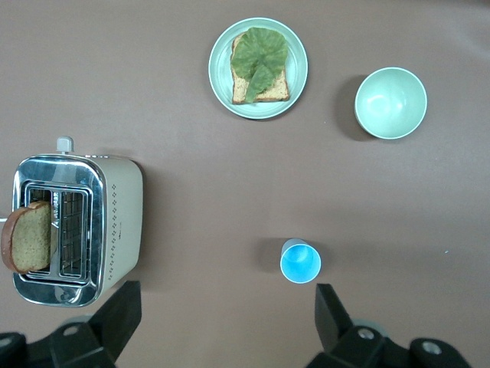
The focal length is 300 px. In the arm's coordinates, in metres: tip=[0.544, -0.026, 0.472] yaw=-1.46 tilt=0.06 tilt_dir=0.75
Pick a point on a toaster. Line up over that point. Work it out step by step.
Toaster: pixel (94, 191)
Going straight down, the gripper lands at: (250, 207)
Offset right in the image ≈ -0.241 m
Offset up in the image ≈ 0.049 m
Image right, in the arm's axes = (cos(yaw), sin(yaw)) = (cos(-1.46), sin(-1.46)) = (0.111, -0.994)
Image up, in the arm's axes = (-sin(yaw), cos(yaw)) = (0.994, 0.111)
Move = offset right * image right + offset up * image up = -0.241 * (0.111, -0.994) + 0.049 * (0.994, 0.111) = (0.022, 0.245) m
Target = tip + move = (0.544, -0.026) + (0.022, 0.245) = (0.566, 0.219) m
Distance to move = sqrt(0.022^2 + 0.245^2) = 0.246 m
Lined up before moving (within 0.02 m)? 0.246 >= 0.02, so no
